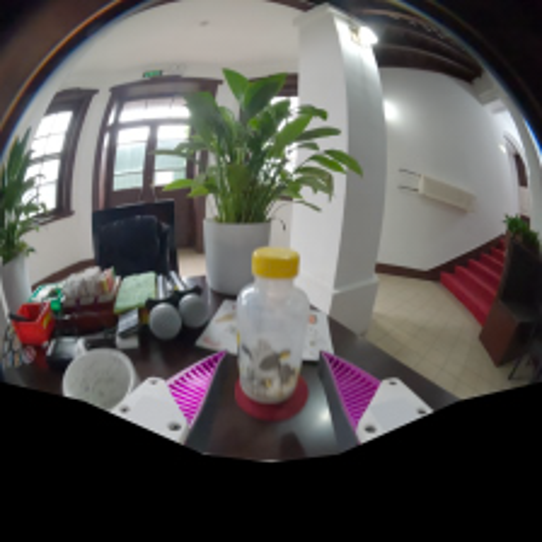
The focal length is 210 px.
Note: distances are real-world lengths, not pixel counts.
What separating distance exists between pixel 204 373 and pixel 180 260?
2.912 metres

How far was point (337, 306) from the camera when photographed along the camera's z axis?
3.768 ft

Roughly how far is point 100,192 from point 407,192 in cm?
448.0

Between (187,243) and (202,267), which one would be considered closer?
(202,267)

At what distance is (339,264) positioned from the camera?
1.100 metres

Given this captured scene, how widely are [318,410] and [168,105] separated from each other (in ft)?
13.144

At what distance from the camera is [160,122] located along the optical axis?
241.2cm

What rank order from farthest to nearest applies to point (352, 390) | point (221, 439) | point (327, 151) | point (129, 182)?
point (129, 182)
point (327, 151)
point (221, 439)
point (352, 390)

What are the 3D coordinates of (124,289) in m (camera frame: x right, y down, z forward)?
(-0.301, 0.039, 0.355)

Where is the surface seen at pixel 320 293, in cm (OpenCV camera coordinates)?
(27.7, 13.5, 118.0)

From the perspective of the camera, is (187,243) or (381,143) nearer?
(381,143)

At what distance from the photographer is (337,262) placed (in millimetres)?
1085

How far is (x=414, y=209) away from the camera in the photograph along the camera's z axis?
239.8 centimetres

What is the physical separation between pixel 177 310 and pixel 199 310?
4.2 cm

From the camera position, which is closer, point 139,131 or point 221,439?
point 221,439

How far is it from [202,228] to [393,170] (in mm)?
2905

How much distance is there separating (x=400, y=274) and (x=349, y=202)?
2342 mm

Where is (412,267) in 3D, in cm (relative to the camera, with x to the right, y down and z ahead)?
(209.6, -4.2, 265.0)

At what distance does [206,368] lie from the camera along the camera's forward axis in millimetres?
118

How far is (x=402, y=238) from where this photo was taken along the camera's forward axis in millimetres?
2585

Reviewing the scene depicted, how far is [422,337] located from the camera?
1.338 m

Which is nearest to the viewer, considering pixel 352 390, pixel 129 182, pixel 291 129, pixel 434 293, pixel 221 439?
pixel 352 390

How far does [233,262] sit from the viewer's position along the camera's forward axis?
434 mm
